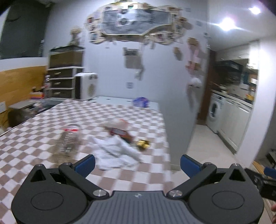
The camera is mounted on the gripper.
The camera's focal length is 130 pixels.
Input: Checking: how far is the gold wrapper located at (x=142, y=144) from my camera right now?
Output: It's 43.5 cm away.
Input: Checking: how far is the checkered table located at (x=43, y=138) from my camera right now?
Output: It's 41.4 cm away.
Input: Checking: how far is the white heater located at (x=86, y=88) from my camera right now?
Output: It's 91.5 cm away.
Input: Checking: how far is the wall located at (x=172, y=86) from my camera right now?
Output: It's 109.5 cm away.
